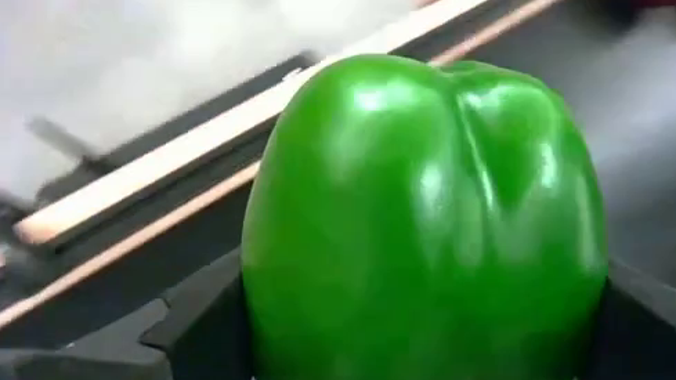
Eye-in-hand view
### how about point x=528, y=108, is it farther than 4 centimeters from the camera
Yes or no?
Yes

